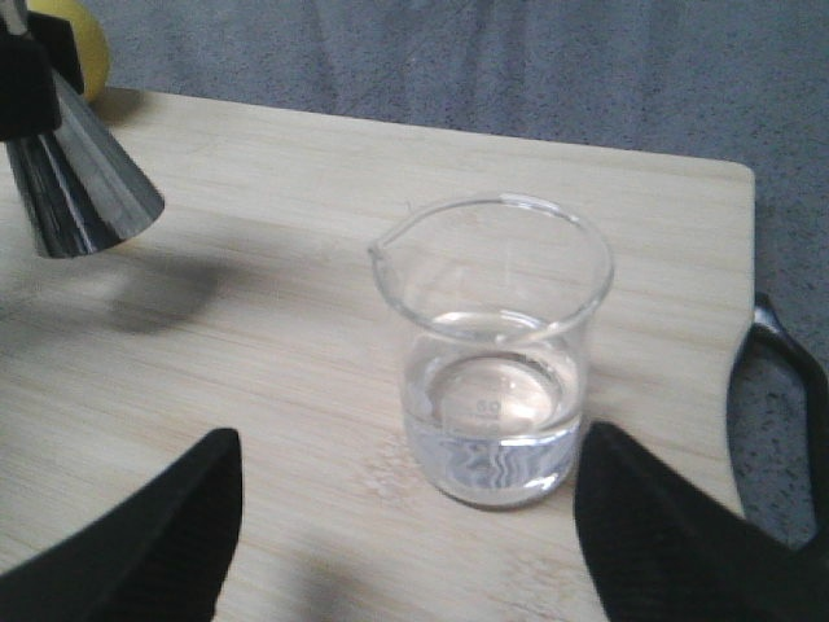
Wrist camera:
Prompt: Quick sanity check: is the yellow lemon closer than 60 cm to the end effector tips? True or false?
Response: true

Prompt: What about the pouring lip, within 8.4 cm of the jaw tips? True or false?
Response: true

